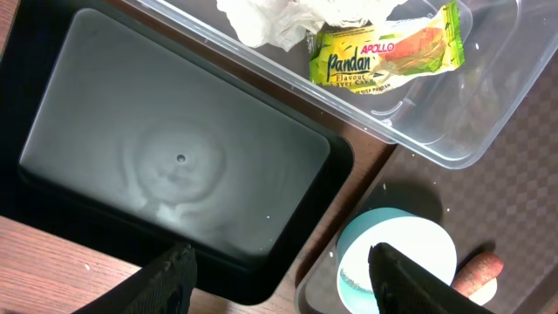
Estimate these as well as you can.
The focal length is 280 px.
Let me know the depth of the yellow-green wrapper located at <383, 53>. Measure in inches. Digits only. 9.9
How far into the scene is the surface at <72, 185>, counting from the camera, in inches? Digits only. 10.4
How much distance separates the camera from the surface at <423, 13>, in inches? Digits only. 9.8
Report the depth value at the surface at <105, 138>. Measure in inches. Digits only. 10.1
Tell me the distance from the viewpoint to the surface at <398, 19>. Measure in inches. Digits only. 9.7
